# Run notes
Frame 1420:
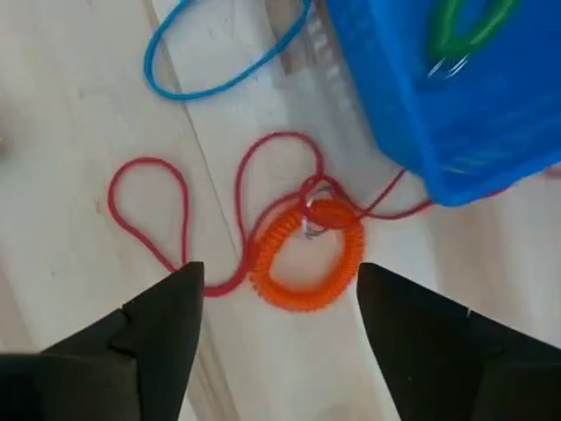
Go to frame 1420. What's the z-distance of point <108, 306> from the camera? 6.3 inches
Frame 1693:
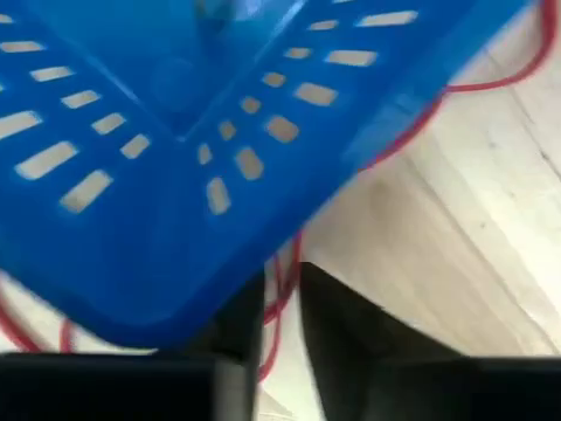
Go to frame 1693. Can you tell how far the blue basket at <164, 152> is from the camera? 3.5 inches
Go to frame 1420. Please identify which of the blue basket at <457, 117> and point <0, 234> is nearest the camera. point <0, 234>
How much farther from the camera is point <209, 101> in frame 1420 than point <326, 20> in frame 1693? 3.0 inches
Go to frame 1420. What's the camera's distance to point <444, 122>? 6.8 inches
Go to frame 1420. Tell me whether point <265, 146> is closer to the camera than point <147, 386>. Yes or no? no
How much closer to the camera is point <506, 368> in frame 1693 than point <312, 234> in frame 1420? 5.4 inches
